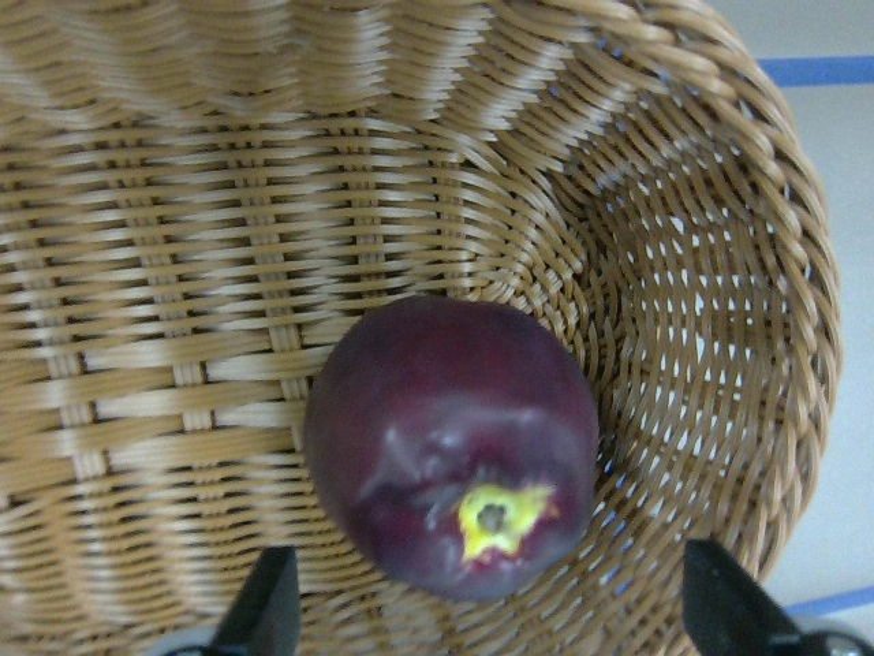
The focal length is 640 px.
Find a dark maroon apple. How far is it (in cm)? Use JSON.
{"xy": [451, 427], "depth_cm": 14.2}
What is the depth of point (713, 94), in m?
0.15
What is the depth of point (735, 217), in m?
0.18
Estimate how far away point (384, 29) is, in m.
0.16
